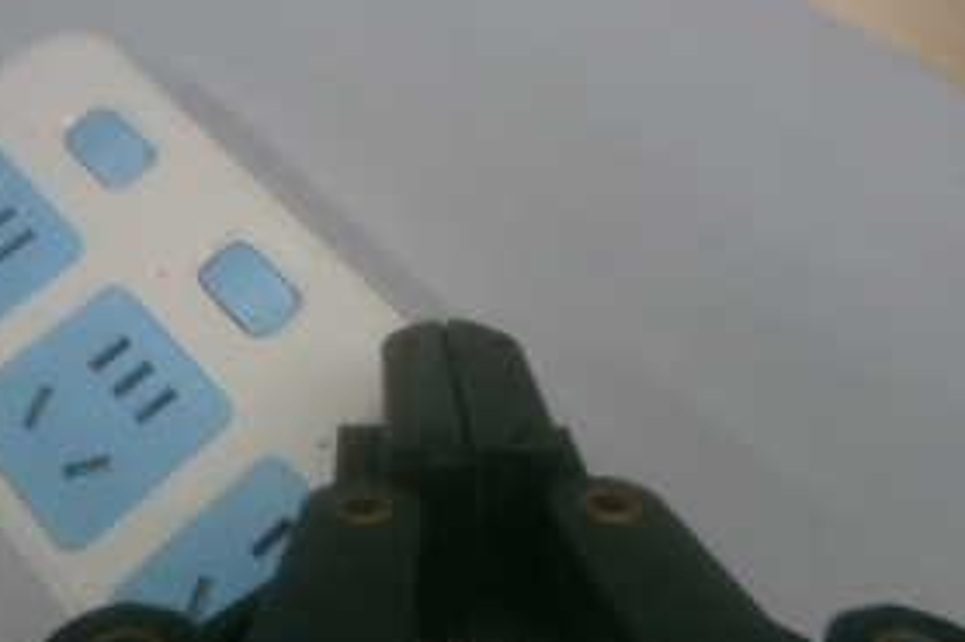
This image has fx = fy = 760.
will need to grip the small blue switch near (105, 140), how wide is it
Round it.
1 cm
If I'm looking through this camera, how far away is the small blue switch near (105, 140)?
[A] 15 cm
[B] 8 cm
A
